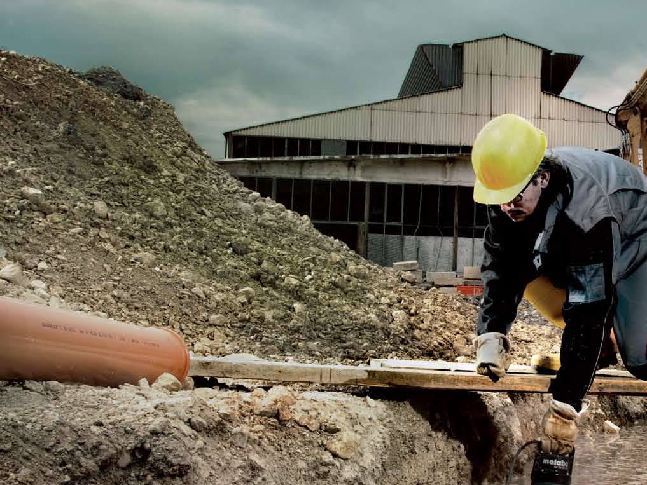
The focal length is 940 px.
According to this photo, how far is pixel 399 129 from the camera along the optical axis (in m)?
23.8

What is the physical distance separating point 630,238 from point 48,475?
9.34 feet

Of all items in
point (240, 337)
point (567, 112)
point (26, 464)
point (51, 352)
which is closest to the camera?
point (26, 464)

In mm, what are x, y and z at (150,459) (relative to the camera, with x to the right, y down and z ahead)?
(-590, 747, 3287)

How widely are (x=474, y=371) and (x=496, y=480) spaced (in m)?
1.31

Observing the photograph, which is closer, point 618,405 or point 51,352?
point 51,352

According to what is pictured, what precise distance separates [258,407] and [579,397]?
4.75 ft

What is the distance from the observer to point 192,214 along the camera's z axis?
10915 millimetres

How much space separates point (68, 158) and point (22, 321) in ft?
23.7

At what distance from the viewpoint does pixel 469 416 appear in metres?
6.09

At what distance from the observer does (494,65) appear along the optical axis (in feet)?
78.3

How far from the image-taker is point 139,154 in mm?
11979

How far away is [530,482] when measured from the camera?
519 cm

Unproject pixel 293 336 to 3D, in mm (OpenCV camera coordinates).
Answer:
(-258, 840, 8414)

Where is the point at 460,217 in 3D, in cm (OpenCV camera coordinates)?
(309, -57, 2093)

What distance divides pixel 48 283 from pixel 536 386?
4.41m

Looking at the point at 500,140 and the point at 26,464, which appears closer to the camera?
the point at 26,464

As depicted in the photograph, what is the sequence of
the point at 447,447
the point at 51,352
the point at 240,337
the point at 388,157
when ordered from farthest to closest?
the point at 388,157
the point at 240,337
the point at 447,447
the point at 51,352

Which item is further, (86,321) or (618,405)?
(618,405)

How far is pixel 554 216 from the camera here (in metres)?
4.15

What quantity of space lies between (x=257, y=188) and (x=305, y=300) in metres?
11.2

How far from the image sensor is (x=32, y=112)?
37.0 ft

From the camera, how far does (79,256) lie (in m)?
8.52
